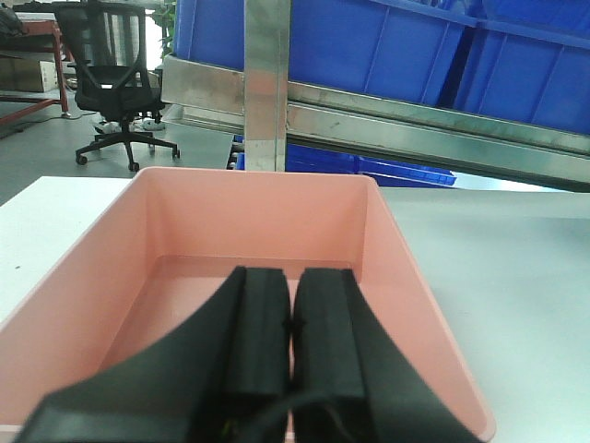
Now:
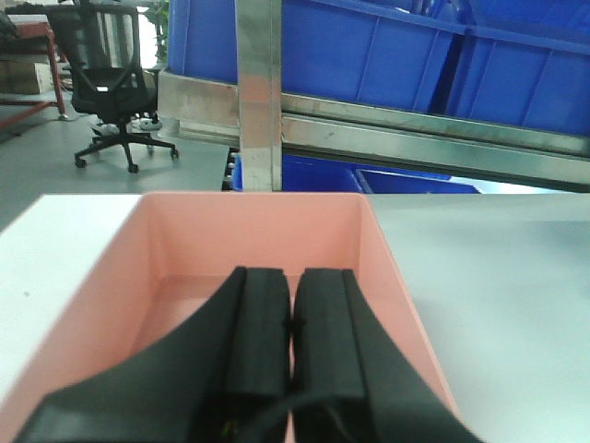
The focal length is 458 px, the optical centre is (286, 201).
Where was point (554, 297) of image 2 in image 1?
[565, 290]
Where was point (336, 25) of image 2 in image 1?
[345, 13]
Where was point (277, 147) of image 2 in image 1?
[281, 134]
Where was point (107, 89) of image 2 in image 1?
[111, 86]
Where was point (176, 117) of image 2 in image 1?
[180, 103]
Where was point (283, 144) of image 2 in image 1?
[288, 133]
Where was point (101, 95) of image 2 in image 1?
[105, 93]
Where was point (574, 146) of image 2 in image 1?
[583, 145]
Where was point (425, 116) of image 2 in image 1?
[433, 110]
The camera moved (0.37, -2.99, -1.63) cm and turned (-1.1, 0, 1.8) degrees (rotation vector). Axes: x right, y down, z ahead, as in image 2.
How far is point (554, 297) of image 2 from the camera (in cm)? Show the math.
Match in image 1: (565, 290)
Lens distortion: small
Corrected for the turn = (565, 290) rotated by (1.1, 0, -1.8) degrees = (567, 272)
Parallax in y = 272 - 297 = -25 px
Pixels from centre = 272 - 201 = 71 px
Depth = (focal length * move down - pixels from centre * move ahead) / parallax = (458 * (-2.99) - 71 * (-1.63)) / (-25) = (-1369.42 - (-115.73)) / (-25) = -1253.69 / (-25) = 50.1 cm
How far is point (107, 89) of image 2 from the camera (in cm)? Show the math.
Match in image 1: (111, 86)
Lens distortion: small
Corrected for the turn = (111, 86) rotated by (1.1, 0, -1.8) degrees = (106, 82)
Parallax in y = 82 - 89 = -7 px, too small to triangulate
Estimated depth: about 298.2 cm
